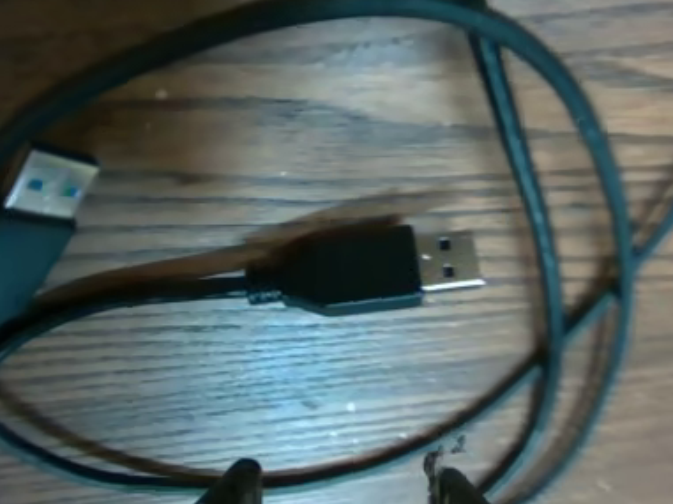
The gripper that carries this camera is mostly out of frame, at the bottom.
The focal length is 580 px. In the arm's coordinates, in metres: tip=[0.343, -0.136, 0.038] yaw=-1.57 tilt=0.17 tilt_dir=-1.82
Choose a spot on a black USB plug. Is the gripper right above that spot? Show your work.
Black USB plug: at (355, 271)
Going straight down, the gripper lands at: (319, 336)
Gap right in the image ~ 0.007 m
Gap up in the image ~ 0.021 m
Image right, in the arm's axes = (cos(yaw), sin(yaw)) = (cos(-1.57), sin(-1.57)) = (0.001, -1.000)
Image up, in the arm's axes = (-sin(yaw), cos(yaw)) = (1.000, 0.001)
Move = gap right * image right + gap up * image up = 0.007 * (0.001, -1.000) + 0.021 * (1.000, 0.001) = (0.021, -0.007) m
New position = tip + move = (0.343, -0.136) + (0.021, -0.007) = (0.364, -0.143) m
Distance to move = sqrt(0.021**2 + (-0.007)**2) = 0.022 m
Lined up (within 0.02 m)? 0.022 >= 0.02, so no
